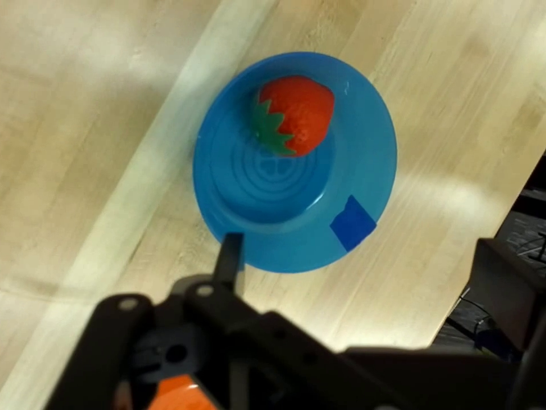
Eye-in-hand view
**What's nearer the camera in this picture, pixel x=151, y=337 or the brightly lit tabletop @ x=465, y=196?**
Pixel x=151, y=337.

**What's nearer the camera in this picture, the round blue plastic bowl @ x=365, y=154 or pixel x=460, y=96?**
The round blue plastic bowl @ x=365, y=154.

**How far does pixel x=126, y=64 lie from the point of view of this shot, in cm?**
Estimated at 23.3 cm.

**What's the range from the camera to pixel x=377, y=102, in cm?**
Its depth is about 23.7 cm.

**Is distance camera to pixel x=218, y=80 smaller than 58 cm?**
Yep.

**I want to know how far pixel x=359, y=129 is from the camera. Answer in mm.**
I'd estimate 259 mm.

